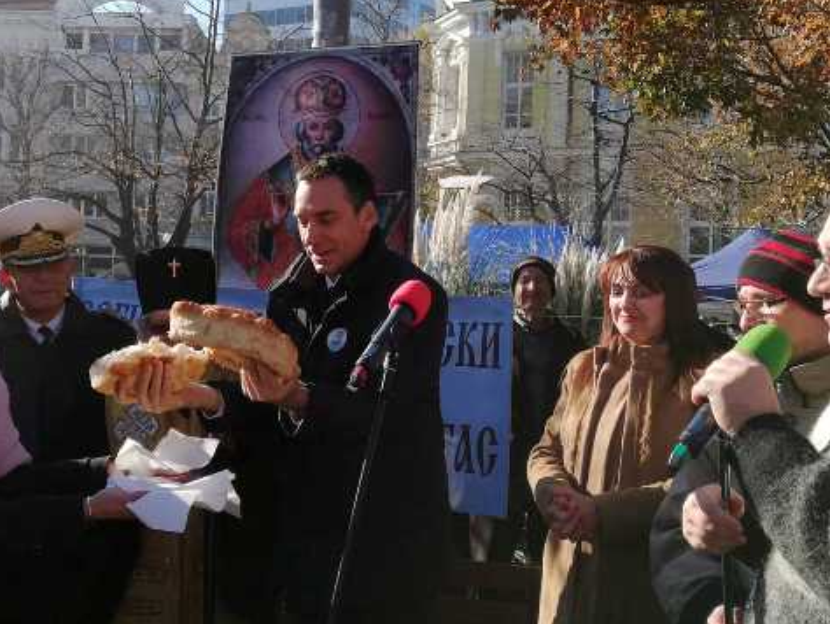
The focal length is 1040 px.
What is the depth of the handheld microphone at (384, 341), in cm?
235.5
